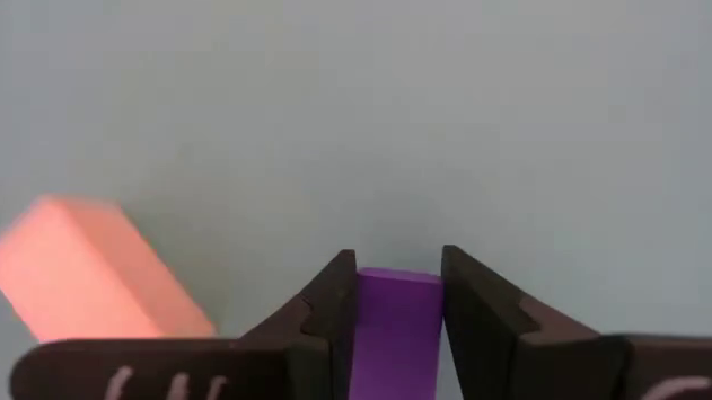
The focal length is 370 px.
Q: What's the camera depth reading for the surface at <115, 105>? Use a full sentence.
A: From the look of it, the surface at <115, 105> is 14.9 cm from the camera.
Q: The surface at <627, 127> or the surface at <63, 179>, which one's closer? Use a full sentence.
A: Measured from the camera, the closer of the surface at <63, 179> and the surface at <627, 127> is the surface at <627, 127>.
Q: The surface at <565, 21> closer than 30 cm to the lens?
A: yep
